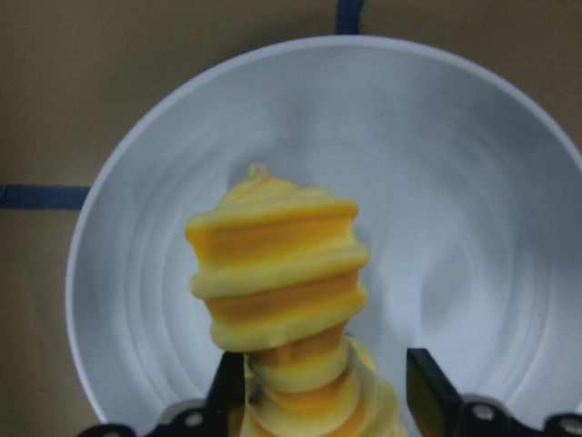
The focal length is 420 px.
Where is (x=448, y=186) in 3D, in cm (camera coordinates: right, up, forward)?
(6.1, 1.3, 16.7)

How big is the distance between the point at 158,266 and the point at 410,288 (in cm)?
10.5

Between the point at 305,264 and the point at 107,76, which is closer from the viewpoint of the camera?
the point at 305,264

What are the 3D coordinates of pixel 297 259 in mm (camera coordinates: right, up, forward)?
(1, -12, 128)

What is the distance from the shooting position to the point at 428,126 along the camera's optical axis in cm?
15.7

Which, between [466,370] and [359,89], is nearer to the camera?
[359,89]

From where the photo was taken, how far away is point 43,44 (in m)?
0.16

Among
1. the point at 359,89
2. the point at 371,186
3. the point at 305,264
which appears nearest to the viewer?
the point at 305,264

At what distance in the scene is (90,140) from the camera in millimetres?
169

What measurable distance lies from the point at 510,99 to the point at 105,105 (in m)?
0.15

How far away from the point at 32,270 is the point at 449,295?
0.18 meters

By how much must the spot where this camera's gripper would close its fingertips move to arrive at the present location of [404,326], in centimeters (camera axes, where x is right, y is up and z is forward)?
(3.6, 1.1, 2.3)

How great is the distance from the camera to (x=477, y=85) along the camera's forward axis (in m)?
0.14

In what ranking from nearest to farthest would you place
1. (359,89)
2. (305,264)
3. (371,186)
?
(305,264), (359,89), (371,186)

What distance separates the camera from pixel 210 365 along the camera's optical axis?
188mm

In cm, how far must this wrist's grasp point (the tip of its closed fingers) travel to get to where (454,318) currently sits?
6.3

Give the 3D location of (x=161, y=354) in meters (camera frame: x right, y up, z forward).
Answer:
(-0.056, -0.058, 0.181)

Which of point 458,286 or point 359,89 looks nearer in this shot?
point 359,89

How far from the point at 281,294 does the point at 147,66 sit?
0.336ft

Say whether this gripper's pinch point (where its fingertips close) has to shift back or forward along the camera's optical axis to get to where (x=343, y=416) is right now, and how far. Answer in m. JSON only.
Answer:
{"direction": "back", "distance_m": 0.022}

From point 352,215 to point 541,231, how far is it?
0.08 m

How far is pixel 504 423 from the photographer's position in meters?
0.10

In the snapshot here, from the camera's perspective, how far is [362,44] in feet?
0.44

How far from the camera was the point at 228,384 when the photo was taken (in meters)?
0.13

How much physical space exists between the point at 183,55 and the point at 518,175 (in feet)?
0.43

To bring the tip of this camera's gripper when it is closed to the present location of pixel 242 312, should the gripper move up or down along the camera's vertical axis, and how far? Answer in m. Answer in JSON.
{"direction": "up", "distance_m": 0.029}

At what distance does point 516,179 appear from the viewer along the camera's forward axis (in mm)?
156
